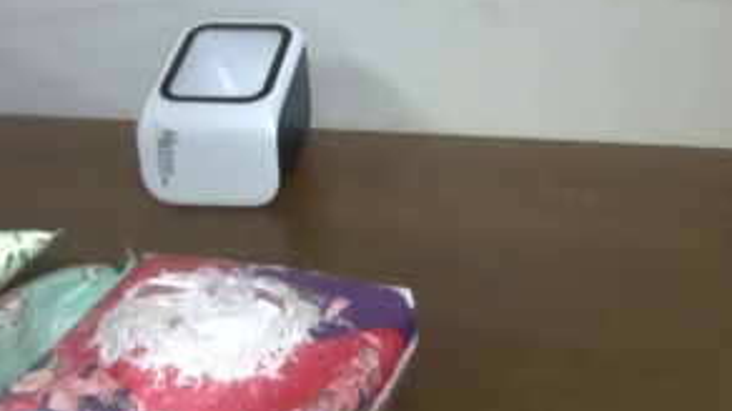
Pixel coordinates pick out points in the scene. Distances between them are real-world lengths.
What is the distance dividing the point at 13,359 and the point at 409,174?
0.971 feet

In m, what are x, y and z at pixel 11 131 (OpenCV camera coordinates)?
(-0.273, -0.057, 0.700)

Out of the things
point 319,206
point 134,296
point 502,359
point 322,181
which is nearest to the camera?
point 134,296

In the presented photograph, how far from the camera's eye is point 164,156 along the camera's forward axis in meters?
0.547

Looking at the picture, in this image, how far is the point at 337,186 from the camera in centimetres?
57.3

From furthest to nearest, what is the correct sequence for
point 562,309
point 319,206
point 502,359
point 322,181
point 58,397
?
point 322,181
point 319,206
point 562,309
point 502,359
point 58,397

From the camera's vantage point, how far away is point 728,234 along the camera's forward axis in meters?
0.477

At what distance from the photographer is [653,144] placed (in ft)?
1.969

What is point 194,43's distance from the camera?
0.591 m

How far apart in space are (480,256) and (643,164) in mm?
177

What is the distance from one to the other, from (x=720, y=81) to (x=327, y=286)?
369 millimetres

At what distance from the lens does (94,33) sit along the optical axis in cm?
68.5

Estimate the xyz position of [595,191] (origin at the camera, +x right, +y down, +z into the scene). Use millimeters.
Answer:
(157, -10, 538)

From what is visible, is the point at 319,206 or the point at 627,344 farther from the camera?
the point at 319,206

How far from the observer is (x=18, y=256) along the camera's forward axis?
0.448m

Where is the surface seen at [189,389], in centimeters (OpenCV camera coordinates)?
(-6.0, 6.4, 29.6)

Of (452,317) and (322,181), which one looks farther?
(322,181)

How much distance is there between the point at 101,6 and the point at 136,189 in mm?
169

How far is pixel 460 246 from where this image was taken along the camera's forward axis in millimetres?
487

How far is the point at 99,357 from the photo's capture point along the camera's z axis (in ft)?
1.035

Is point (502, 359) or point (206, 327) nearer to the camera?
point (206, 327)

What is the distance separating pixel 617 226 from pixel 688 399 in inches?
6.42

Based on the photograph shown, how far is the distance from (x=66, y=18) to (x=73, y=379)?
447 mm
